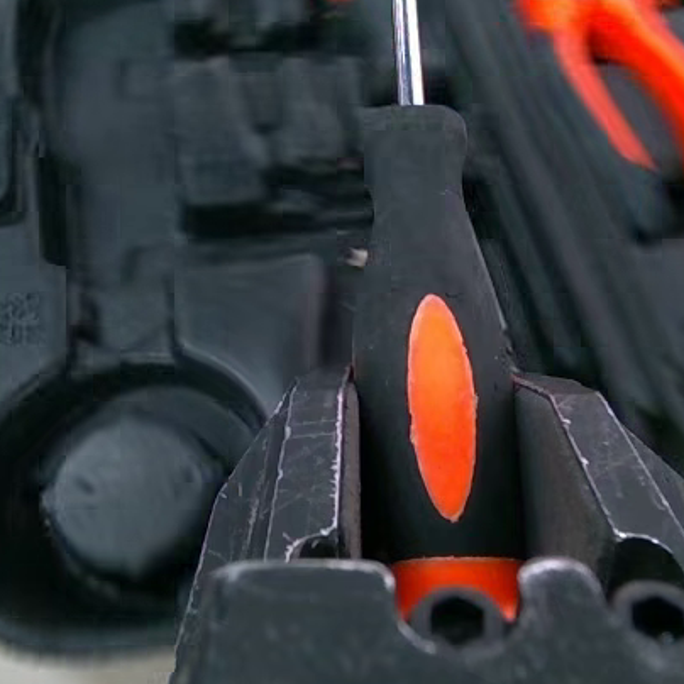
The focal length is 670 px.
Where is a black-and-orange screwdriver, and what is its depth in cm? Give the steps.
Pixel: (425, 325)
Opposite edges: (361, 298), (490, 290)
Size in pixels = sqrt((490 - 361)^2 + (298 - 290)^2) = 129 px
Physical size: about 1.8 cm
Distance from the camera = focal length * physical size / size in pixels = 670 * 1.8 / 129 = 9.3 cm
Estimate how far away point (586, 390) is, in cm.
8.3
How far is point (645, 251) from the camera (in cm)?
16.8
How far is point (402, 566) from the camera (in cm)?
7.8
